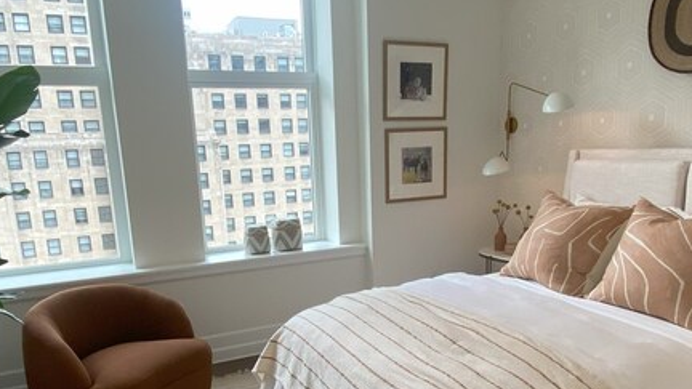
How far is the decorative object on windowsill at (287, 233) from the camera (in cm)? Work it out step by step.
Opposite edges: (287, 218), (287, 252)
Physical size: about 23.3 cm
Size in pixels = 252 - 218 = 34 px
Focal length: about 520 px
Distance = focal length * physical size / size in pixels = 520 * 23.3 / 34 = 356.4 cm
